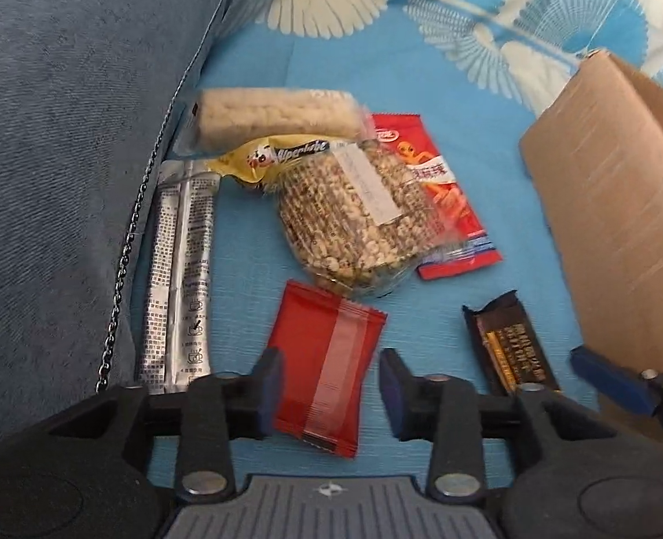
foreground pick, the blue seat cover at x=443, y=142 vs point x=33, y=194	Point x=33, y=194
the blue seat cover at x=443, y=142 → point x=125, y=161 length	258 mm
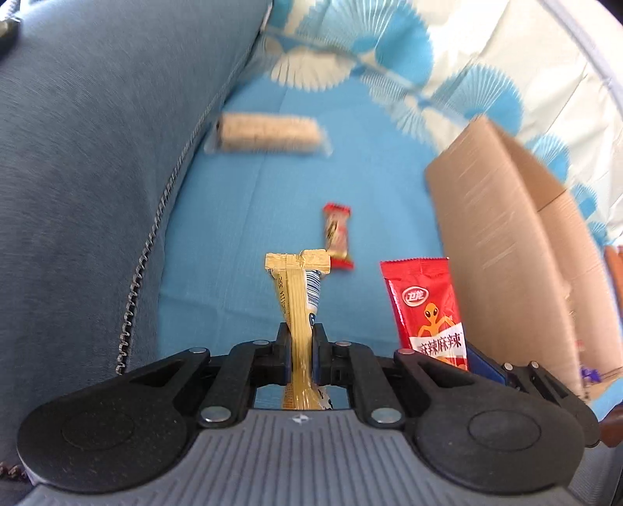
foreground pick, the small red candy at x=337, y=236 vs the dark blue sofa backrest at x=97, y=156	The dark blue sofa backrest
the cardboard box at x=502, y=249 → the yellow snack packet at x=298, y=308 length	218 mm
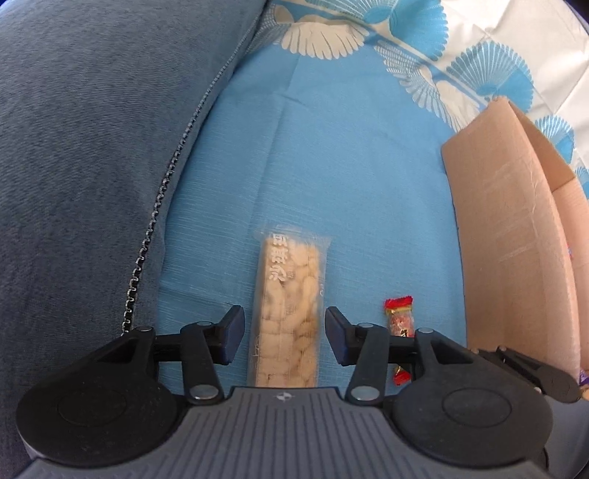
foreground pick, point x=97, y=176 vs the blue cover at x=331, y=184	Point x=97, y=176
the blue cover at x=331, y=184 → the long cracker pack at x=287, y=313 length	132 mm
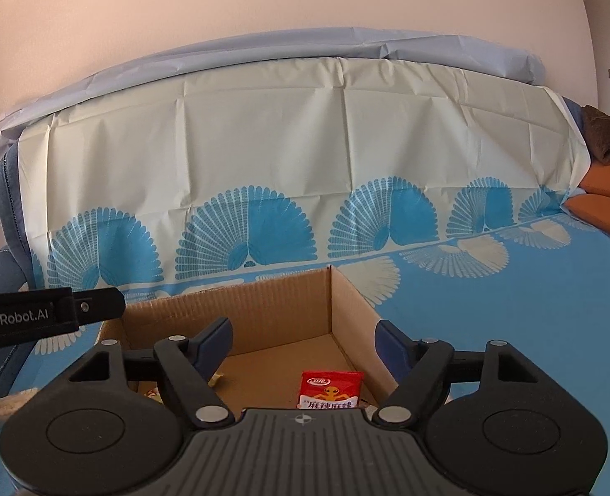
foreground pick, the blue-and-cream fan-patterned cover at x=515, y=326 vs point x=386, y=212	The blue-and-cream fan-patterned cover at x=515, y=326
the blue-and-cream fan-patterned cover at x=515, y=326 → point x=356, y=176 length	412 mm
